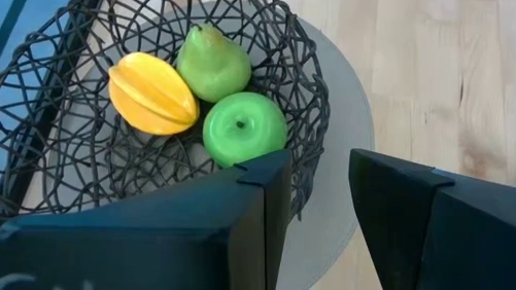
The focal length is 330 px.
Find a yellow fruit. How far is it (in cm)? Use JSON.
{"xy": [152, 95], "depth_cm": 33.7}
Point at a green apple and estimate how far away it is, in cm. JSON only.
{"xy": [244, 127], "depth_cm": 31.3}
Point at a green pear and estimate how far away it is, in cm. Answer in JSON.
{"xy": [213, 62], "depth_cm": 33.2}
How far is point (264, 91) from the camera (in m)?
0.389
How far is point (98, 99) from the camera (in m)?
0.395
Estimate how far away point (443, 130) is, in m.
0.361
